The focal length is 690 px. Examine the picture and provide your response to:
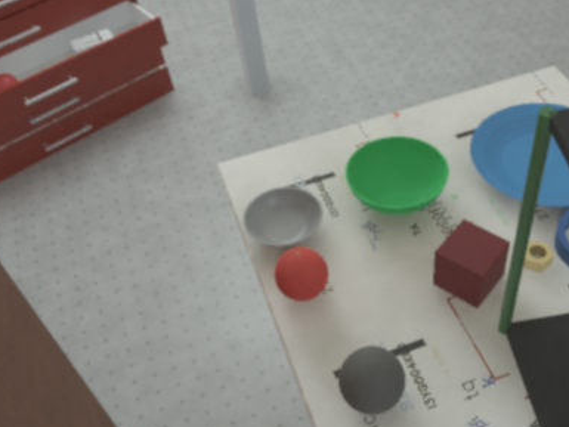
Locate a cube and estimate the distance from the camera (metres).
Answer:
(470, 263), 0.717 metres

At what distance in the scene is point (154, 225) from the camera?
214.9cm

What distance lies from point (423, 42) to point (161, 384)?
1.64 m

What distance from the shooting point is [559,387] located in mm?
657

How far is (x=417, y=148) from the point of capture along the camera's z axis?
89.0 cm

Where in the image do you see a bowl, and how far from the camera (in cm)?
(283,216), 87.5 cm

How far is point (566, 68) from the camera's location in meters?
2.43

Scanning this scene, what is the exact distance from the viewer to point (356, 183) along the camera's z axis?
2.879 ft

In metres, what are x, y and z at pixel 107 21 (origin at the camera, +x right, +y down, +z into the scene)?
(-0.602, -0.658, 2.457)

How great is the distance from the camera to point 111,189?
7.486ft

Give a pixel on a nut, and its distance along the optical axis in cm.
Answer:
(541, 251), 77.9 cm

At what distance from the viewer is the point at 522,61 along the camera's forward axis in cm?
248.7

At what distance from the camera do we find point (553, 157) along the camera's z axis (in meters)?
0.89

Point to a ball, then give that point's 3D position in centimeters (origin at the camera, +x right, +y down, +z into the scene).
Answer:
[371,380], at (8.2, 15.7, 63.7)

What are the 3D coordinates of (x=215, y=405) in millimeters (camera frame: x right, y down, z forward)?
(-169, 473, 1702)
